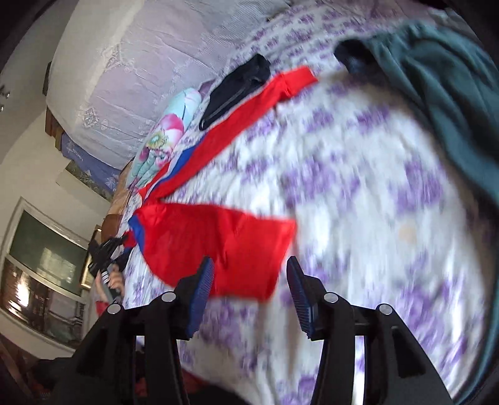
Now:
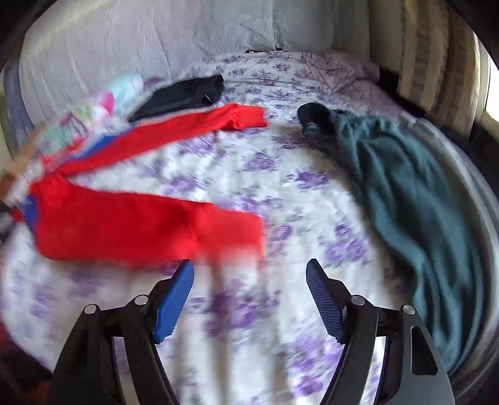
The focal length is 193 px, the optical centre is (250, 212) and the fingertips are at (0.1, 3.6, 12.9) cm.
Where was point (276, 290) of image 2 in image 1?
[346, 254]
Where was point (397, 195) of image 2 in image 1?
[464, 108]
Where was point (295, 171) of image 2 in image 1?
[354, 116]
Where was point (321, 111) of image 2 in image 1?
[355, 45]
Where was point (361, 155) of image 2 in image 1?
[409, 74]
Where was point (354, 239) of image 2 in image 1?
[428, 177]
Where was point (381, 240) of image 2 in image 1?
[460, 171]
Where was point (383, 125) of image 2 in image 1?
[417, 31]
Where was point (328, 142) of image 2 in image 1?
[377, 72]
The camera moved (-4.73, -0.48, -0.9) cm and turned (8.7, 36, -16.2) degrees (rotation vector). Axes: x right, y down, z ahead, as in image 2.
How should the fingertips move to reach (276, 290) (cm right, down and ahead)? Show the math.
In image 1: (346, 254)
Lens distortion: too large to triangulate
Depth by eye ~ 14.1 cm
Right of the camera ~ 2.0 cm
Down from the camera ~ 6.1 cm
Offset = (right, down, depth) - fingertips = (2.0, 6.1, 14.1) - (0.1, 3.6, 12.9) = (1.9, 2.5, 1.2) cm
If I closed now, would that point be between the fingertips? no
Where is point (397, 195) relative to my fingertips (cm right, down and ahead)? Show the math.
In image 1: (464, 108)
Lens distortion: too large to triangulate
Depth by eye ~ 16.7 cm
Right of the camera ~ 16.2 cm
Down from the camera ~ -1.9 cm
Offset = (right, down, depth) - fingertips = (16.2, -1.9, 16.7) - (0.1, 3.6, 12.9) = (16.1, -5.5, 3.8) cm
If I closed now, would that point be between the fingertips? no
